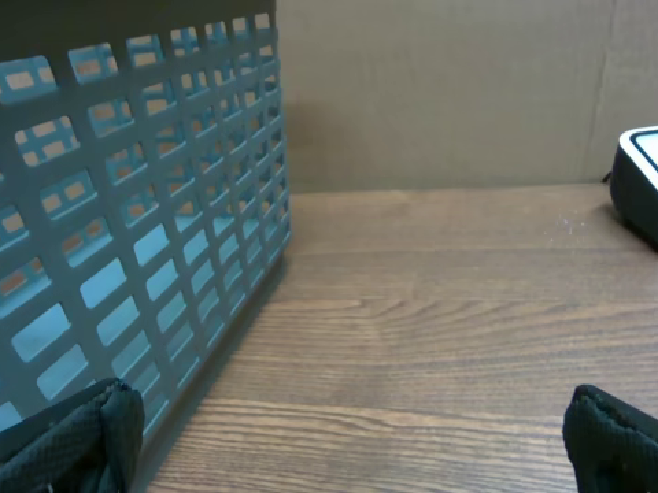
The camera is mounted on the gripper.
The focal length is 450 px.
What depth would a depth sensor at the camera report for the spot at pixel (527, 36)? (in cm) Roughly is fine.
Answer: Around 50 cm.
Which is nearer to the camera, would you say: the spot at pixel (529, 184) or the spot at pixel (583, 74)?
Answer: The spot at pixel (583, 74).
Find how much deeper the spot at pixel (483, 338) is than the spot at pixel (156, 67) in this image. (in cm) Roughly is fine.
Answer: Around 11 cm.
